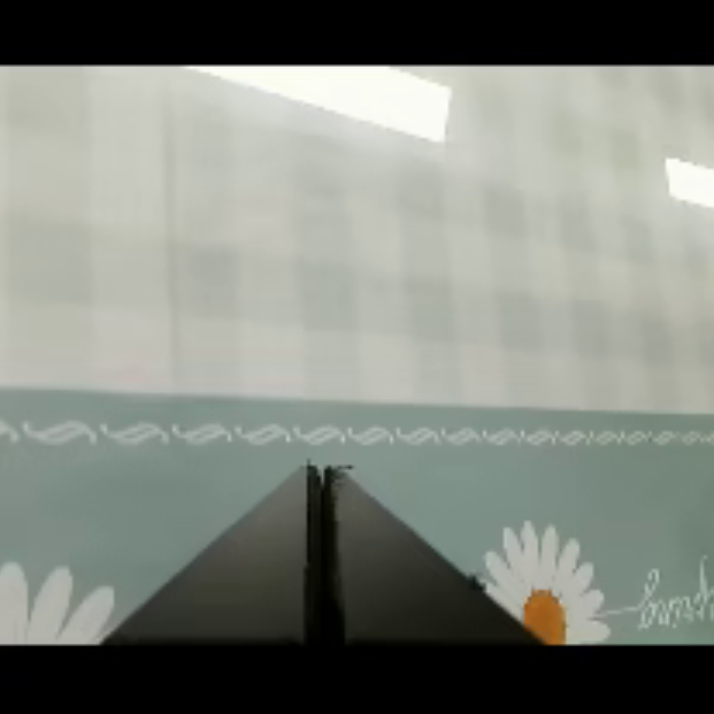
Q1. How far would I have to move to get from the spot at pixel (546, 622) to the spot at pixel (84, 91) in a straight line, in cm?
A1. 39.4 centimetres.

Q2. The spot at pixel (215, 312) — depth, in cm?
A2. 41.7 centimetres.

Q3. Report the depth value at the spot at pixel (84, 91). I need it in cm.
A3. 40.2 centimetres.

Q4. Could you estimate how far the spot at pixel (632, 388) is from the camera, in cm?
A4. 60.9 centimetres.

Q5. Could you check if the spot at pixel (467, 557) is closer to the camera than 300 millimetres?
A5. No.

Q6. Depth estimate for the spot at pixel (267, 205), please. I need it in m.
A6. 0.453 metres.

